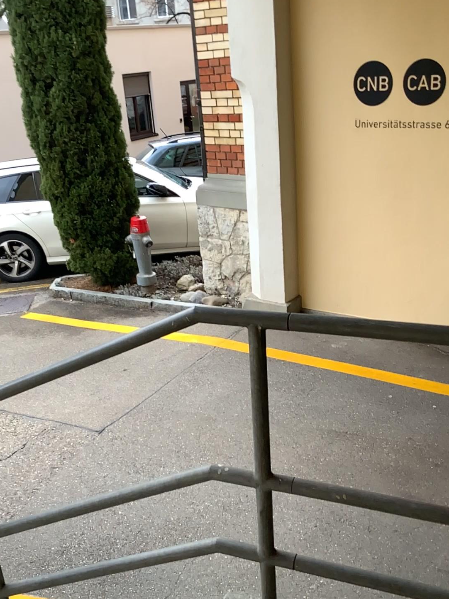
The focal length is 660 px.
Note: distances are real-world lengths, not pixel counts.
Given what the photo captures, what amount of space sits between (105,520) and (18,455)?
1.10 m

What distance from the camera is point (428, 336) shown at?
1.32 m

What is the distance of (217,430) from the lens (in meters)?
4.55

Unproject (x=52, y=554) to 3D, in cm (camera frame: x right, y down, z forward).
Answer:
(-89, 132, 341)

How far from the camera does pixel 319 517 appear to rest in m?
3.56

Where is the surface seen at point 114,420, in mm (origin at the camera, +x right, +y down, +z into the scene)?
(-793, 877, 4768)

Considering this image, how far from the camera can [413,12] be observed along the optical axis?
4831mm

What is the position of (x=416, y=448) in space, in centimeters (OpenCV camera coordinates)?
(121, 94, 410)

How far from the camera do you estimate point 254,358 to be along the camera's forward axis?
5.08ft

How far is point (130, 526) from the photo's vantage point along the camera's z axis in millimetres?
3532

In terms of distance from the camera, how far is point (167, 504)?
375 cm

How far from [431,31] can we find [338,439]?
299cm

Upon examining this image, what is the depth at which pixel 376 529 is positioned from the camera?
11.2 ft

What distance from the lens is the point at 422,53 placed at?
486cm

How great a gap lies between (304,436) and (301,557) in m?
2.71
